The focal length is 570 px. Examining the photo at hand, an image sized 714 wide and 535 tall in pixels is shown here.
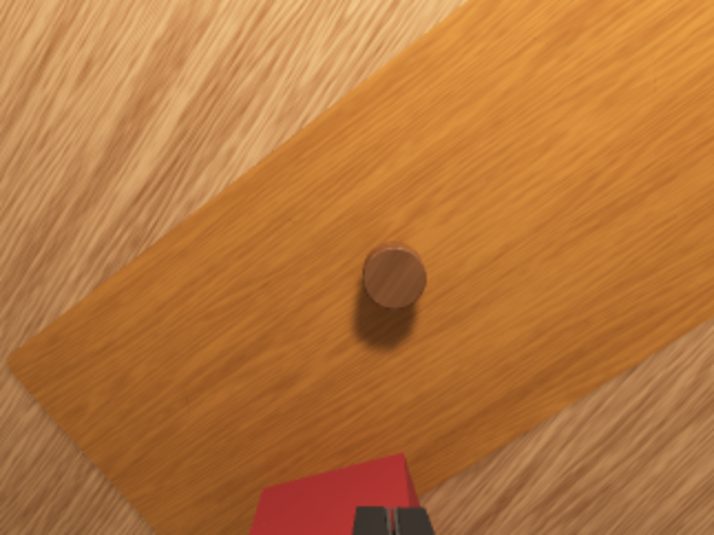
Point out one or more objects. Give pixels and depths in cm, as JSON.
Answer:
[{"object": "cylinder", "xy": [394, 275], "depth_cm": 33.2}]

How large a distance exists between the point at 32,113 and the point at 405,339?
0.869ft

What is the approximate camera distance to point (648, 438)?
1.233ft

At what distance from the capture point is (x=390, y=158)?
337mm

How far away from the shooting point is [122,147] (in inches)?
13.37

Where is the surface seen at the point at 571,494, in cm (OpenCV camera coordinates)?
(14.4, 15.3, 38.6)

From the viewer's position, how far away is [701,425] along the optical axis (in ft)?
1.224

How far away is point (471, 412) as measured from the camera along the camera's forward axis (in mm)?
373

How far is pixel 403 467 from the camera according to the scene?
362mm

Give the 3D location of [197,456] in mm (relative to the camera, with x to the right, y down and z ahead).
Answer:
(-108, 128, 384)

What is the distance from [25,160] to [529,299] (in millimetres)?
320

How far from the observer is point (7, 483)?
0.394m

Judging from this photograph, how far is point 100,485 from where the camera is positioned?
39.3cm
